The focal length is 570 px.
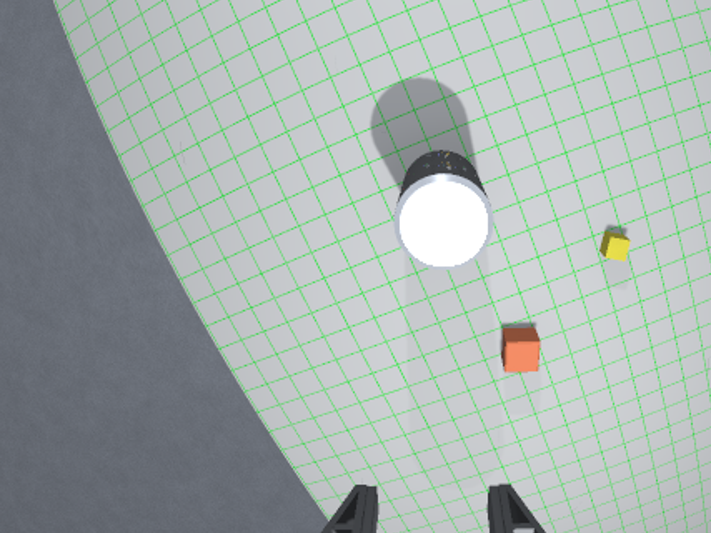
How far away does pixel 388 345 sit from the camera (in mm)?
536

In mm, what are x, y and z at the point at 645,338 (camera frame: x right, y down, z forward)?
(281, 70, 499)

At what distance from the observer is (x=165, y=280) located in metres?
1.259

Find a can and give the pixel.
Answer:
[443, 212]

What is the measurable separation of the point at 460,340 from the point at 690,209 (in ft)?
0.822

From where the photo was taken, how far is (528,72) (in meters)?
0.436

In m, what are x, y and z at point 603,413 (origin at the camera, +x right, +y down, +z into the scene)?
(0.254, 0.153, 0.533)

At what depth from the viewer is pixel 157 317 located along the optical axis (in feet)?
4.248

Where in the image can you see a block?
(615,245)

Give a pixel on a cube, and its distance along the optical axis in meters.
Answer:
(520, 350), 0.486 meters

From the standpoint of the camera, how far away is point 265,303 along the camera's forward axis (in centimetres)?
53.8

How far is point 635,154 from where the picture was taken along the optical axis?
44.4 centimetres

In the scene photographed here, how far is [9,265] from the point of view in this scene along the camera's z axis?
131.1 cm

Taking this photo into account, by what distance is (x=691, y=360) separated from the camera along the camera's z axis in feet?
1.640

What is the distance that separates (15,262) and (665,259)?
4.729 ft
